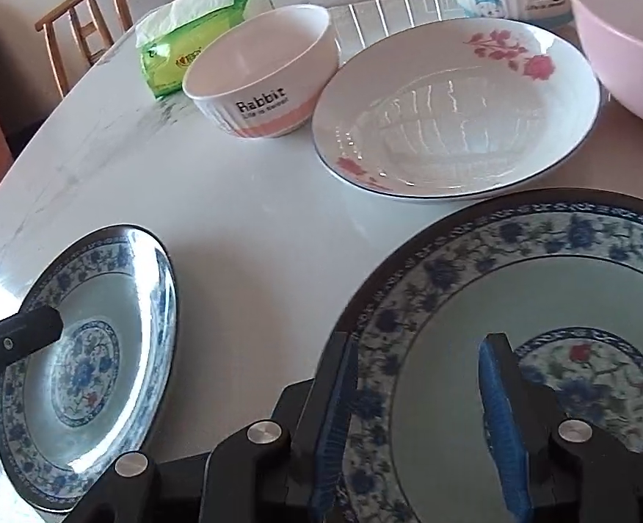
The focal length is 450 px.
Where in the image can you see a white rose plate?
[453,113]

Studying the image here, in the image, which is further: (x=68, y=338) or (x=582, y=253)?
(x=68, y=338)

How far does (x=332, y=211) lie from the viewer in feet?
0.853

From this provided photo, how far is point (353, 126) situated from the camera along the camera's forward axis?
281 millimetres

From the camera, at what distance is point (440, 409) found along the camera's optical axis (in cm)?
17.1

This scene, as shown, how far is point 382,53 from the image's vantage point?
0.291 m

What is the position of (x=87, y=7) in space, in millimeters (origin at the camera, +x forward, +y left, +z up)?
(1182, 823, 793)

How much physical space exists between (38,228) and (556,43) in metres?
0.495

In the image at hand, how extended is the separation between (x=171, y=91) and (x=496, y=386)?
0.452 m

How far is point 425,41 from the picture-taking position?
288 millimetres

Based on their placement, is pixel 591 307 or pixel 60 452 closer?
pixel 591 307

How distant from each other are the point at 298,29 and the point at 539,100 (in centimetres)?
18.9

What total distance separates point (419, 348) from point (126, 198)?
287 mm

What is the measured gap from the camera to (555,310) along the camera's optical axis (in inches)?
6.79

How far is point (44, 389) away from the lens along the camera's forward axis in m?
0.274

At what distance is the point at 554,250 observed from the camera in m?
0.182

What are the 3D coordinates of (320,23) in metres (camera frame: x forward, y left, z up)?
(0.295, 0.007, 0.170)
